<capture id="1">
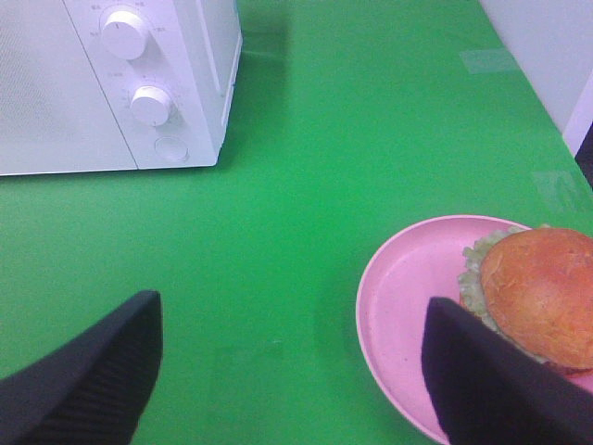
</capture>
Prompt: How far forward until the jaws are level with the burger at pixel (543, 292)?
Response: 15.2 centimeters

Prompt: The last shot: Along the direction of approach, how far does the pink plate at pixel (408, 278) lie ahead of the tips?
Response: 26.4 centimeters

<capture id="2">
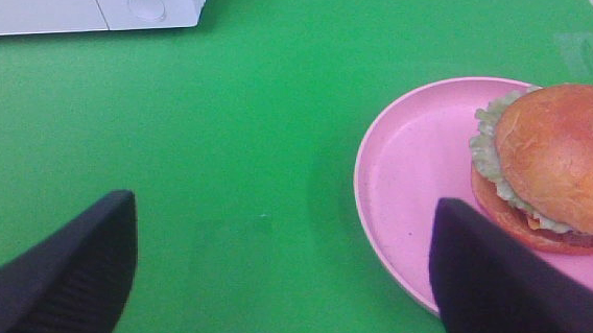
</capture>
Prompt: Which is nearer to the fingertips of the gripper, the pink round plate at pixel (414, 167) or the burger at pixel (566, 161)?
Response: the burger

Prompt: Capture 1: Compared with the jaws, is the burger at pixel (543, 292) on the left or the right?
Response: right

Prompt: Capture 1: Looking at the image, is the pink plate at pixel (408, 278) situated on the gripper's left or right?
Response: right

